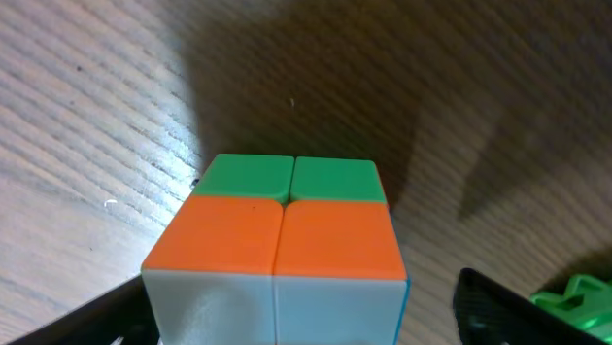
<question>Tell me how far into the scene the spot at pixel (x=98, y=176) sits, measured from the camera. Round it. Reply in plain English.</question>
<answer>Maybe 11 cm.</answer>
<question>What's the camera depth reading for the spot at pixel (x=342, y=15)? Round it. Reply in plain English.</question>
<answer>It's about 8 cm away.</answer>
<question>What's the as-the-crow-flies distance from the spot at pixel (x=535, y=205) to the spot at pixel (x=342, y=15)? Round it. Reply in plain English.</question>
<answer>It's about 9 cm.</answer>
